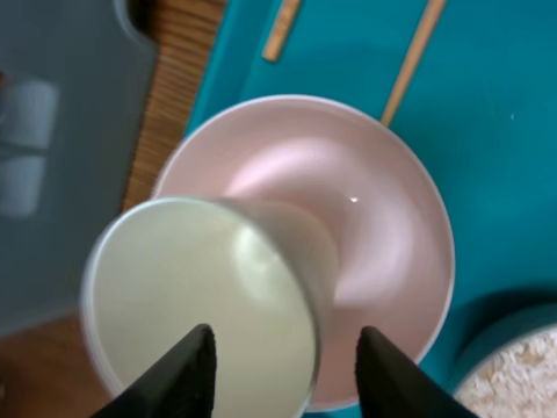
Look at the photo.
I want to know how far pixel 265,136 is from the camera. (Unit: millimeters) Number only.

156

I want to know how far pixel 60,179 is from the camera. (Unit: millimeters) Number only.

179

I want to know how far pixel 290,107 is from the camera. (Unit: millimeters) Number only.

148

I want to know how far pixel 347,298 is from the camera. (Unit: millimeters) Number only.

163

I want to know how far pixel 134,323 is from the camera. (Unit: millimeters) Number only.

132

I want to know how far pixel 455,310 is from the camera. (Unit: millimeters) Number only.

170

